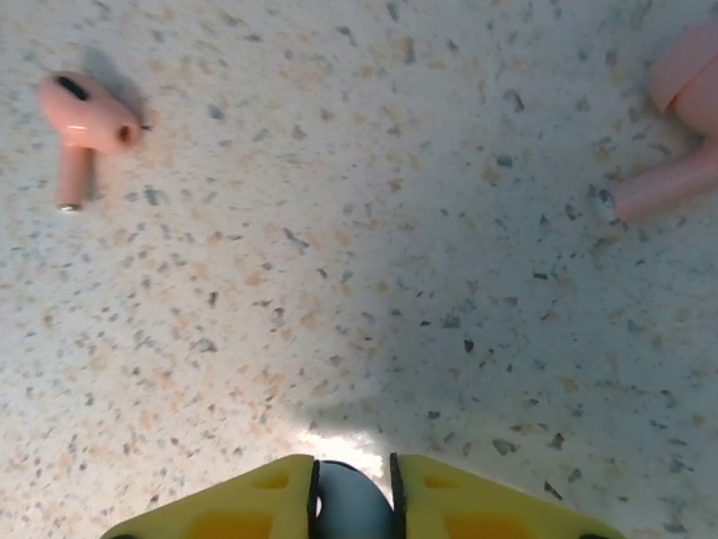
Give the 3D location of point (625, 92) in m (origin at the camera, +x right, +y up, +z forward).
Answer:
(0.044, 0.029, 0.087)

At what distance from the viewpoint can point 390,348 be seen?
0.106 metres

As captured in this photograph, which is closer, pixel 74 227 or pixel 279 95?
pixel 279 95

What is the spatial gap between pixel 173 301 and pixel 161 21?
0.064 metres

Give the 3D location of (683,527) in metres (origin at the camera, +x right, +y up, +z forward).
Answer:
(0.058, -0.046, 0.090)

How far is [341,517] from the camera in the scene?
81 mm

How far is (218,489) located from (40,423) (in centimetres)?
10.5

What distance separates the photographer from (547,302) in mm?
95

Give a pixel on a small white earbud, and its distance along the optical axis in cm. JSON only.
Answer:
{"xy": [353, 522], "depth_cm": 8.1}

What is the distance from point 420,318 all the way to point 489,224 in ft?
0.074

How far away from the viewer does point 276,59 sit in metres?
0.109

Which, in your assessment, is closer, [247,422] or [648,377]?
[648,377]

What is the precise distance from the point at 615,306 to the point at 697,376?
0.017 metres

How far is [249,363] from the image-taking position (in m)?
0.119

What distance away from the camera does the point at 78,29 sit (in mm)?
126

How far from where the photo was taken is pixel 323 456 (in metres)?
0.114

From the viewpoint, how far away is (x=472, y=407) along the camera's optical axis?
10.1 centimetres

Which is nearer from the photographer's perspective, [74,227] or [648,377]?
[648,377]
